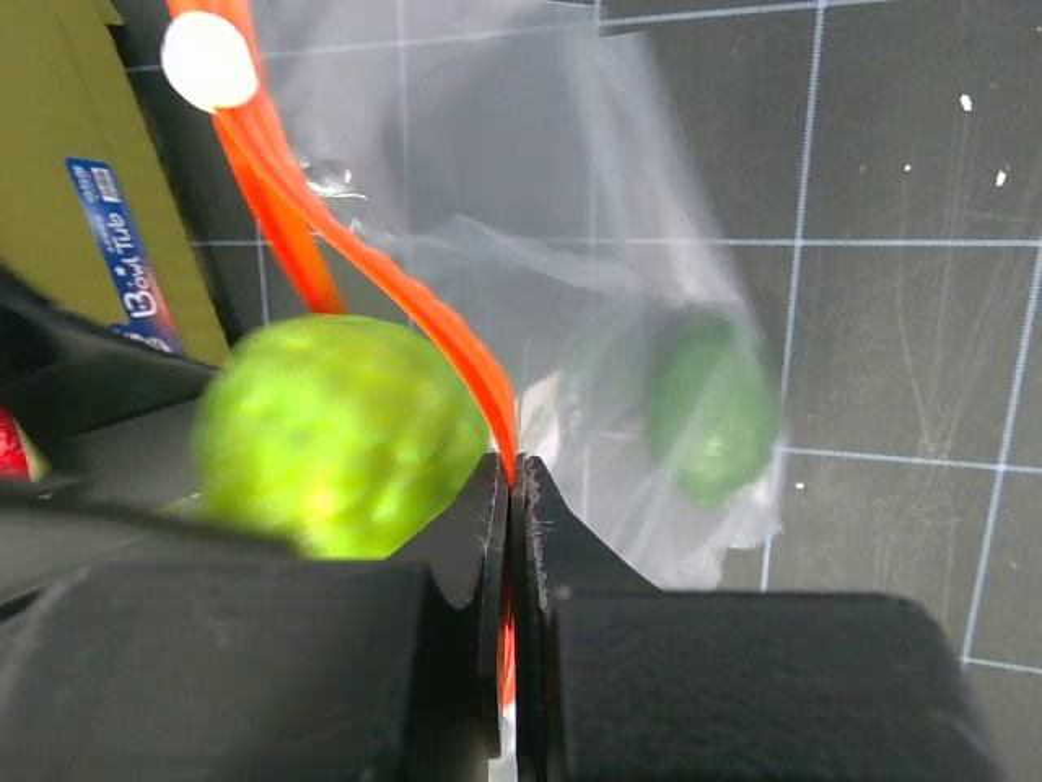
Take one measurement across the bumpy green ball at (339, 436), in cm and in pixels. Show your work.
Actual span ≈ 5.5 cm
Edges: (299, 545), (382, 321)
Apparent span = √((382 − 299)² + (545 − 321)²) = 239 px
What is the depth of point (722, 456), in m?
0.349
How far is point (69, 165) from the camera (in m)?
0.315
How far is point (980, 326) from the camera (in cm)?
30.1
